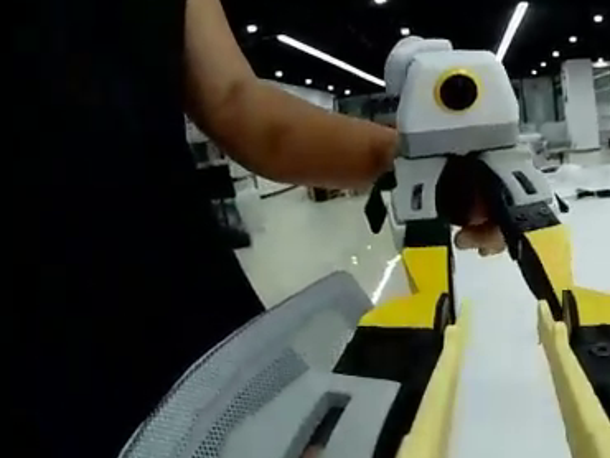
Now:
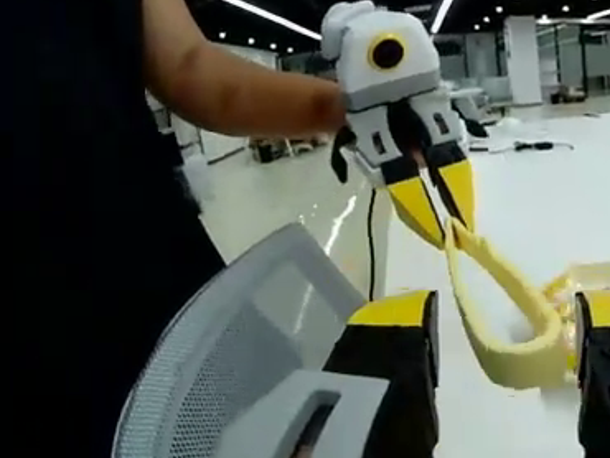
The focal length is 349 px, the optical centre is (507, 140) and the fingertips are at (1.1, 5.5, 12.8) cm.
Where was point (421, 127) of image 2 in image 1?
[498, 183]
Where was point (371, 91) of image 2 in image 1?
[437, 136]
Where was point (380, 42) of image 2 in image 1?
[449, 77]
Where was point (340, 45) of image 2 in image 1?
[404, 78]
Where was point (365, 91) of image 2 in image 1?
[429, 134]
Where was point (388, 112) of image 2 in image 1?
[448, 163]
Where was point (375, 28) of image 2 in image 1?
[445, 62]
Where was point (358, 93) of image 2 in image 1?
[420, 135]
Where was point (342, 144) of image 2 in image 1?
[384, 188]
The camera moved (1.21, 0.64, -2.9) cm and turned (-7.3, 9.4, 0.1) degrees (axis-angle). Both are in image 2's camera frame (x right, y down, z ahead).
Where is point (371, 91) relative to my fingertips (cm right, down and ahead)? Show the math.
Match in image 1: (437, 136)
Lens distortion: small
Without the rotation = (437, 136) rotated by (7.3, -9.4, -0.1) degrees = (374, 90)
Parallax in x = 374 - 371 = 3 px, too small to triangulate
Depth by eye: about 24.5 cm
Right of the camera: about -10.2 cm
Down from the camera: about -3.7 cm
From the fingertips = (right, down, depth) - fingertips = (-10.2, -3.7, 24.5) - (1.1, 5.5, 12.8) = (-11.3, -9.2, 11.7) cm
Between the fingers? no
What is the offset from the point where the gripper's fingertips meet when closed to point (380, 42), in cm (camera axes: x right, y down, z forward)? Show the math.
Match in image 1: (449, 77)
Lens distortion: too large to triangulate
Depth by eye: about 22.9 cm
Right of the camera: about -9.1 cm
Down from the camera: about -7.0 cm
From the fingertips = (right, down, depth) - fingertips = (-9.1, -7.0, 22.9) - (1.1, 5.5, 12.8) = (-10.2, -12.5, 10.1) cm
Between the fingers? no
